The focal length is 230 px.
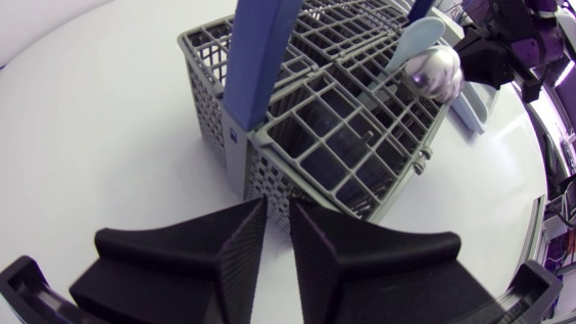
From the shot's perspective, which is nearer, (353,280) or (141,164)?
(353,280)

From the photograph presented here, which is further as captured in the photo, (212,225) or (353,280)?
(212,225)

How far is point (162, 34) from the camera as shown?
27.4cm

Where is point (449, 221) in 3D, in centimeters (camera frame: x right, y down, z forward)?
(20.6, 8.0, 23.7)

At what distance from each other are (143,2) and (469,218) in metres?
0.666

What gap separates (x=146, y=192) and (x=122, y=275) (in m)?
0.178

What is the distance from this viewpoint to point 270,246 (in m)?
0.190

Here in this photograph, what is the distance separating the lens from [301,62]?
131 millimetres

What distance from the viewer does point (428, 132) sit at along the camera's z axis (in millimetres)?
129

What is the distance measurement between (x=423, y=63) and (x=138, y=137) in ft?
0.865

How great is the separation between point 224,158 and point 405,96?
5.93 inches

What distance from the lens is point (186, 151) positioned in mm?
210

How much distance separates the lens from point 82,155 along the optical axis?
178 millimetres

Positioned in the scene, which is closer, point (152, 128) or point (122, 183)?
point (122, 183)

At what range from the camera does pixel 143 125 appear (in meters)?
0.210

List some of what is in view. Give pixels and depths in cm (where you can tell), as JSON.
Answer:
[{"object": "spoon", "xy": [433, 71], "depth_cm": 12.9}, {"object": "pale green utensil", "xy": [418, 36]}]

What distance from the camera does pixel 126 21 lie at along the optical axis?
0.274m

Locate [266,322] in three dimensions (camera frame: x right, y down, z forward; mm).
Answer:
(-17, 136, 161)
